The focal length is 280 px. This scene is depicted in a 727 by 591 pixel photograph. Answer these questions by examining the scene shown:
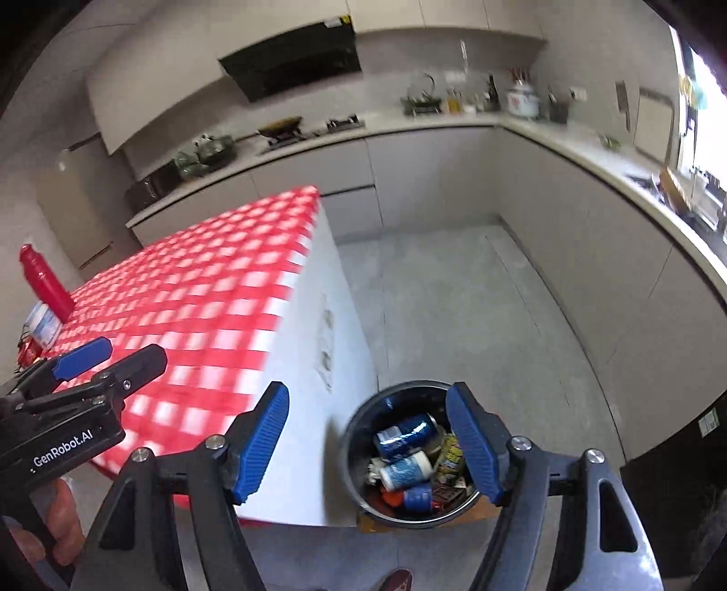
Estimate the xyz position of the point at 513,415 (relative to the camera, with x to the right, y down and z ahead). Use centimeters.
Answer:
(61.2, 42.5, 99.1)

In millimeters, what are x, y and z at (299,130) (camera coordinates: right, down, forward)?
(-483, -1329, 1700)

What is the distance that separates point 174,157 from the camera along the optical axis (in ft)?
5.85

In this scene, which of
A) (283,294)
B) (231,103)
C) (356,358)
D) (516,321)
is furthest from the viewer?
(231,103)

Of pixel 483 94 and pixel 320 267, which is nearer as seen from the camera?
pixel 320 267

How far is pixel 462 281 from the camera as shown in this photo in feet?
5.13

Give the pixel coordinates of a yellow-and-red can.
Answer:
(450, 457)

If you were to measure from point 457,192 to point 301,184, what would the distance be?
1.03 metres

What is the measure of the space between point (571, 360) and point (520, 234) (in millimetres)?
851

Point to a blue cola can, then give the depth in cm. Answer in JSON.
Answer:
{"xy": [405, 434], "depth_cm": 47.2}

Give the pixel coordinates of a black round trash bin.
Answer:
[359,482]

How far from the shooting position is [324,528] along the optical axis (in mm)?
815

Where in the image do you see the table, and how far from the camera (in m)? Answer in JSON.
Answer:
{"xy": [205, 296], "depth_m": 0.413}

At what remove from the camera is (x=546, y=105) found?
1.19m

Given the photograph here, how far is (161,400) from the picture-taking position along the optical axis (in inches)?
10.98

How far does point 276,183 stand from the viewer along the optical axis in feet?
5.28

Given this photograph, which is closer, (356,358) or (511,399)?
(356,358)

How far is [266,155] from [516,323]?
1.75 m

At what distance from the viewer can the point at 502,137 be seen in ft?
4.22

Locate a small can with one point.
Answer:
[43,325]

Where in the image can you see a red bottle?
(46,282)

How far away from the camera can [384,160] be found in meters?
1.53

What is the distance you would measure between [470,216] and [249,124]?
1.85m
